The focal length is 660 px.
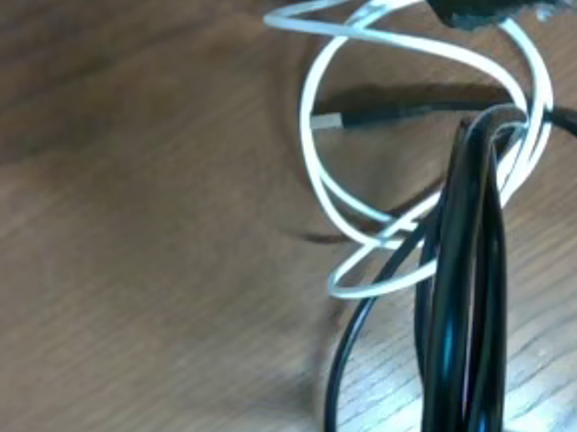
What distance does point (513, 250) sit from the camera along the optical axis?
0.244 metres

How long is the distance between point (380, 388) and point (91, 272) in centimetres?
11.2

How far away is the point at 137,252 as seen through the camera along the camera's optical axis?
249mm

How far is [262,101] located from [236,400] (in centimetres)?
11.0

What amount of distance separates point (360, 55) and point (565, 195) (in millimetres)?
97

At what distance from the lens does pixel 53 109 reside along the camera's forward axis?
0.254m

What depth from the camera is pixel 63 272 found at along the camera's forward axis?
0.250m

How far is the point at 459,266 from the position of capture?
0.255 ft

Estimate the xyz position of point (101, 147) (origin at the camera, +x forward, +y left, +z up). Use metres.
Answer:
(0.252, 0.064, 0.024)

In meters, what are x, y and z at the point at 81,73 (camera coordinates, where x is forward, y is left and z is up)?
(0.254, 0.071, 0.050)

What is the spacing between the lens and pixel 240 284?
0.247 meters

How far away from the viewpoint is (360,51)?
0.824 feet

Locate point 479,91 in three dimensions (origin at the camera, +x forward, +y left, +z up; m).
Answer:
(0.248, -0.074, 0.049)

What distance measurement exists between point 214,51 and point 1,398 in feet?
0.470

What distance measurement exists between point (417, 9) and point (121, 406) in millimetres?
183

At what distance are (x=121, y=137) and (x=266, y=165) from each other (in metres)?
0.051

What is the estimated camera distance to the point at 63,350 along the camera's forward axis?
0.248m

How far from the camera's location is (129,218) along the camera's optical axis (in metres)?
0.250
